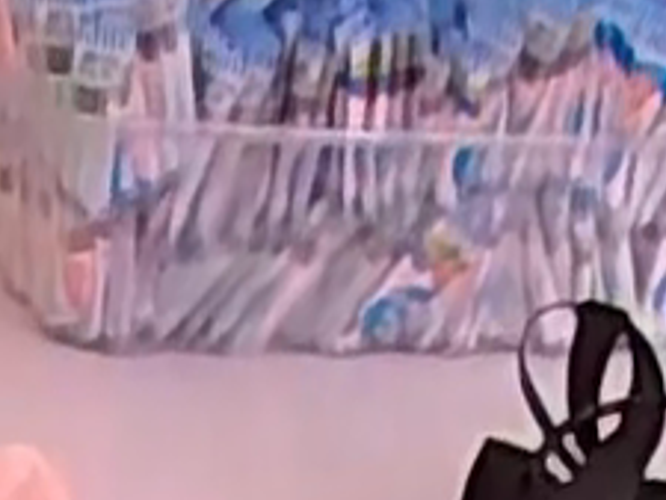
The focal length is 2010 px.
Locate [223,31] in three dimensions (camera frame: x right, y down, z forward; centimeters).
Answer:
(-5.3, -10.7, 98.5)

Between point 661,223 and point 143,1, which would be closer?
point 143,1

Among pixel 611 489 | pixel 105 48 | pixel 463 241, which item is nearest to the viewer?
pixel 611 489

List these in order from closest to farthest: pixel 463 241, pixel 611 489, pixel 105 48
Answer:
pixel 611 489 < pixel 105 48 < pixel 463 241

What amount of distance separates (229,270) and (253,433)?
89 mm

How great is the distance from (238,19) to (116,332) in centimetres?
16.7

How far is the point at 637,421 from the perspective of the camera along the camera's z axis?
0.77 m

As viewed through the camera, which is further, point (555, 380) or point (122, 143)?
point (555, 380)

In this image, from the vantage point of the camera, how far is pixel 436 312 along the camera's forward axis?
42.42 inches

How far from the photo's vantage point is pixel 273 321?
1041mm

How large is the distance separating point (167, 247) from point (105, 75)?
10.2 cm

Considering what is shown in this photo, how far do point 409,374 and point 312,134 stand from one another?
15.7 cm

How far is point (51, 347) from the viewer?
1.02 m

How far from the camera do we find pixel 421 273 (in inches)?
41.80

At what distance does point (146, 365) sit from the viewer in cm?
101.1

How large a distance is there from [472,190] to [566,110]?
62mm

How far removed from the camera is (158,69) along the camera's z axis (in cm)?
95.1

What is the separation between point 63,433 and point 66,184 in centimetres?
13.6

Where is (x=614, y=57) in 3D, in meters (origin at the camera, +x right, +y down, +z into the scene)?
(0.139, -0.096, 1.029)

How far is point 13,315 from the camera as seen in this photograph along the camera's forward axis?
1.04m

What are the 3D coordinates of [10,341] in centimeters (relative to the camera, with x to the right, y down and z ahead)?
(-16.5, 4.7, 102.3)

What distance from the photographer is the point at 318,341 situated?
105.2cm

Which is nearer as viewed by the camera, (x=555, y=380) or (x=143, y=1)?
(x=143, y=1)
